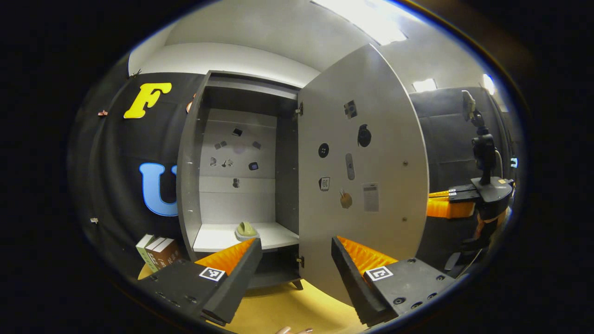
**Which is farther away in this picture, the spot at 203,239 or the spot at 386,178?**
spot at 203,239

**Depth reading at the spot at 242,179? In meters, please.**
0.649

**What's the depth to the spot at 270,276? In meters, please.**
0.407

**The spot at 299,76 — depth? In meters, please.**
1.267

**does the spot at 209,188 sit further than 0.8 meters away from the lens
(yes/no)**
no

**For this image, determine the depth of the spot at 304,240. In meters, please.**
0.410

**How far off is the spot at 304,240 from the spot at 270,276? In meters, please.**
0.235

